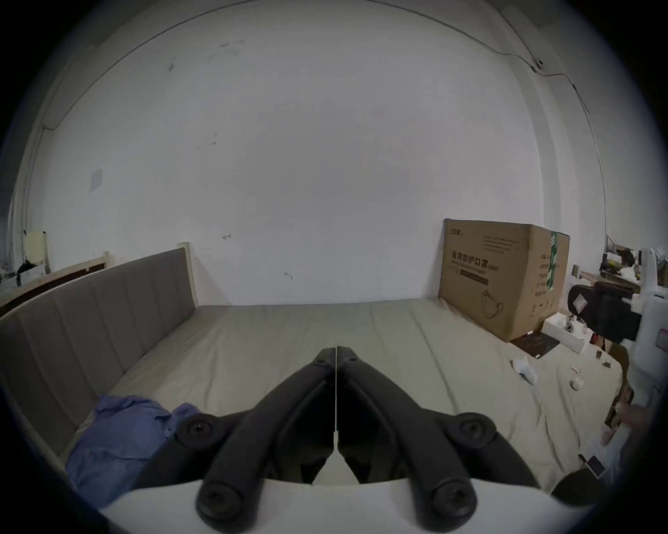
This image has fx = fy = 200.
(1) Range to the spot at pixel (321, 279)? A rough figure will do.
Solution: Looking through the camera, the spot at pixel (321, 279) is about 42 inches away.
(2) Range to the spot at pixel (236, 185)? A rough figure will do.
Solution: Looking through the camera, the spot at pixel (236, 185) is about 36 inches away.
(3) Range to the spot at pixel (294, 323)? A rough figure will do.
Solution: Looking through the camera, the spot at pixel (294, 323) is about 34 inches away.
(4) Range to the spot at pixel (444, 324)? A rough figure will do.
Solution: Looking through the camera, the spot at pixel (444, 324) is about 32 inches away.
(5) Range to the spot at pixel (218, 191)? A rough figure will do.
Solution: Looking through the camera, the spot at pixel (218, 191) is about 36 inches away.
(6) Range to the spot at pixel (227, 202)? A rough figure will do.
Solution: Looking through the camera, the spot at pixel (227, 202) is about 36 inches away.
